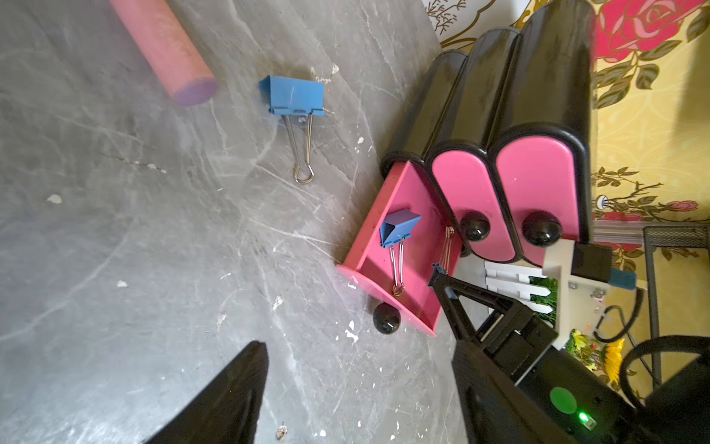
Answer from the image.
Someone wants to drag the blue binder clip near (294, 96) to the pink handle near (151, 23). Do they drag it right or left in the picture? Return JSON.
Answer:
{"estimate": "left"}
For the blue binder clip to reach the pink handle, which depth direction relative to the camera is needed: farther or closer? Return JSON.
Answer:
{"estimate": "closer"}
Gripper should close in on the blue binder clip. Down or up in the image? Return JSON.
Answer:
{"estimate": "up"}
